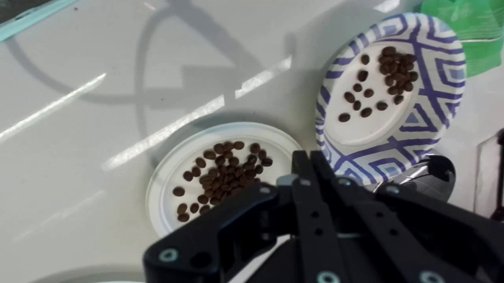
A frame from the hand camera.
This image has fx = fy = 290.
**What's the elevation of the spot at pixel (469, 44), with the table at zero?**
1.8 cm.

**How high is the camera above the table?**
21.6 cm.

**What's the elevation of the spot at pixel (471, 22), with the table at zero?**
1.9 cm.

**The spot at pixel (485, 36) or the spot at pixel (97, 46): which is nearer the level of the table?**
The spot at pixel (97, 46).

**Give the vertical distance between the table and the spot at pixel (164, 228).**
1.6 cm.

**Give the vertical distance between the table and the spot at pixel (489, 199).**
0.0 cm.

